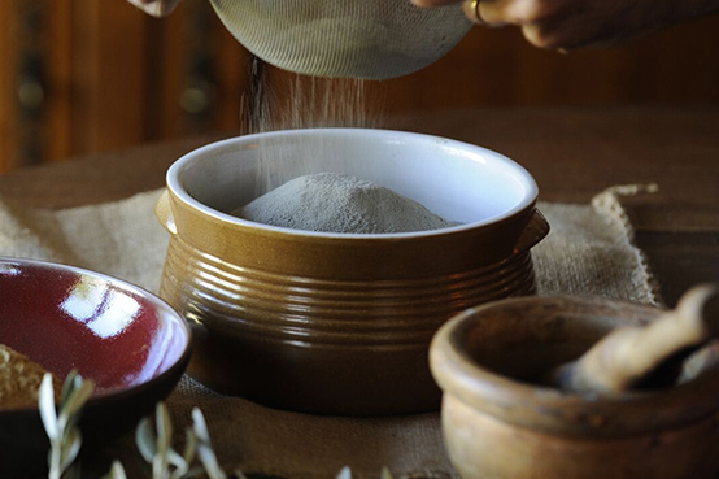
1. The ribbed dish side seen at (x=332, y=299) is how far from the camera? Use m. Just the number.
0.979
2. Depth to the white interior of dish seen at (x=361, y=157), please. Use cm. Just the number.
116.0
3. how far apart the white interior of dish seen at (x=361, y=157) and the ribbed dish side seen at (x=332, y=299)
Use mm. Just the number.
200
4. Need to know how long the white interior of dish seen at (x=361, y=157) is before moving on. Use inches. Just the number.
9.0
